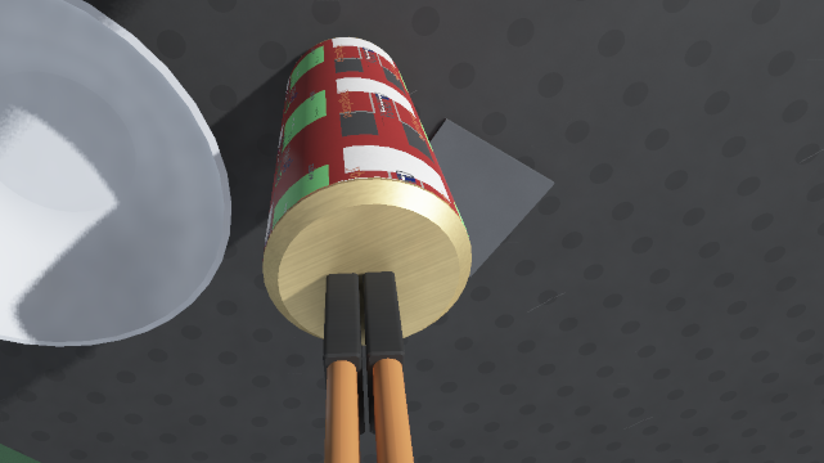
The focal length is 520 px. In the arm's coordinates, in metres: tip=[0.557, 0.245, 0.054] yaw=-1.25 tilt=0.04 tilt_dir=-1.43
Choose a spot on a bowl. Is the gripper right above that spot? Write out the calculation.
Bowl: at (5, 153)
Where the gripper would land: (361, 310)
Error right in the picture ≈ -0.157 m
Error up in the picture ≈ -0.008 m (measured in the arm's xy plane; from this camera angle, the point appears above the landing spot)
Picture right, in the arm's axes = (cos(yaw), sin(yaw)) = (cos(-1.25), sin(-1.25)) = (0.315, -0.949)
Picture up, in the arm's axes = (-sin(yaw), cos(yaw)) = (0.949, 0.315)
Move = error right · picture right + error up · picture up = -0.157 · (0.315, -0.949) + (-0.008) · (0.949, 0.315) = (-0.057, 0.146) m
Goal = tip + move = (0.557, 0.245) + (-0.057, 0.146) = (0.500, 0.391) m
Length of the move = √((-0.057)² + 0.146²) = 0.157 m
Lined up (within 0.02 m)? 0.157 ≥ 0.02, so no
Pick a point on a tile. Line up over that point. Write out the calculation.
Tile: at (485, 187)
Where the gripper would land: (361, 310)
Error right in the picture ≈ 0.072 m
Error up in the picture ≈ -0.044 m (measured in the arm's xy plane; from this camera angle, the point appears above the landing spot)
Picture right, in the arm's axes = (cos(yaw), sin(yaw)) = (cos(-1.25), sin(-1.25)) = (0.315, -0.949)
Picture up, in the arm's axes = (-sin(yaw), cos(yaw)) = (0.949, 0.315)
Move = error right · picture right + error up · picture up = 0.072 · (0.315, -0.949) + (-0.044) · (0.949, 0.315) = (-0.019, -0.082) m
Goal = tip + move = (0.557, 0.245) + (-0.019, -0.082) = (0.538, 0.163) m
Length of the move = √((-0.019)² + (-0.082)²) = 0.084 m
Already lined up (within 0.02 m)? 0.084 ≥ 0.02, so no
